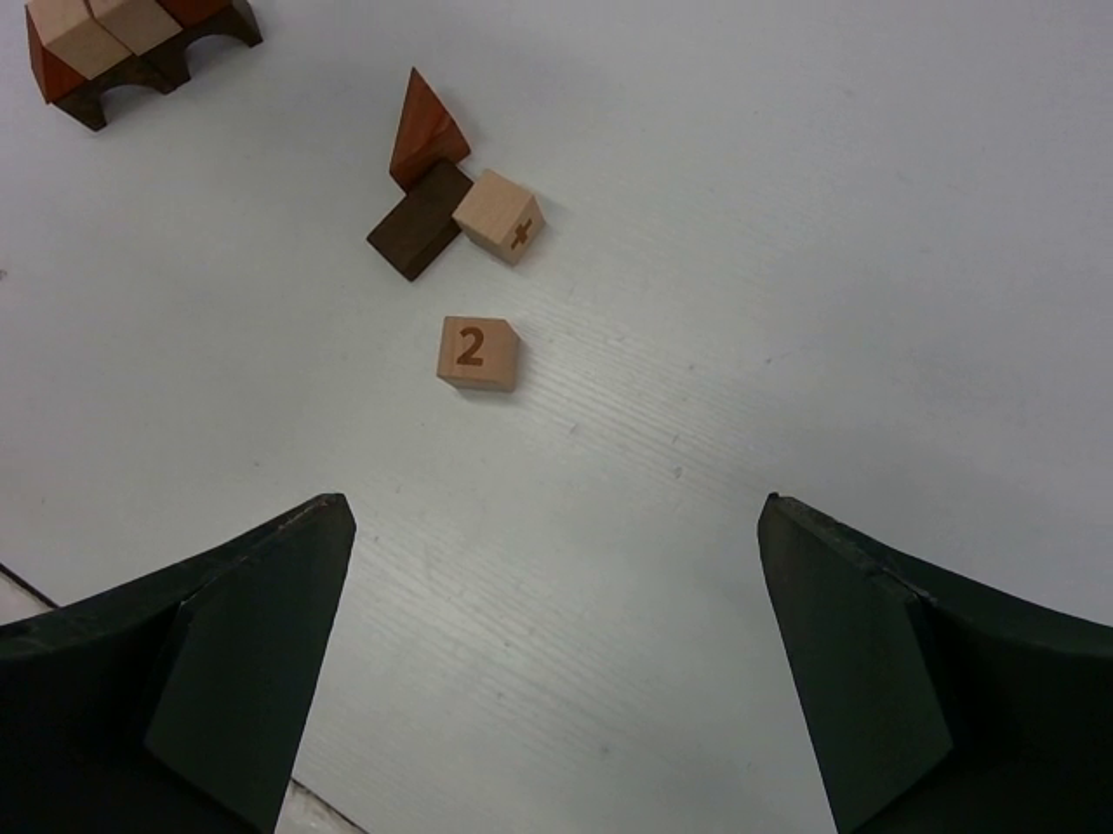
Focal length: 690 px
Figure out the length of the dark brown block at pixel [414, 233]. Give it in centimeters. No need to be exact.
Answer: I'd say 6 cm.
Does the dark brown block at pixel [414, 233] measure less than 6 cm from side to side?
Answer: yes
Tell me how wide the cube at pixel [499, 218] is. Give it in centimeters. No need to be exact.
Answer: Approximately 4 cm.
Could you estimate how far the cube at pixel [499, 218] is from the camera in centimeters? No need to be exact.
Answer: Roughly 32 cm from the viewpoint.
What's the camera depth reading for the dark brown block at pixel [414, 233] in centimeters? No need to be exact.
Answer: Its depth is about 35 cm.
I need the actual distance from the cube at pixel [499, 218] to the dark brown block at pixel [414, 233], not the on-screen one. Give it in centimeters. No need to be exact.
Answer: approx 5 cm
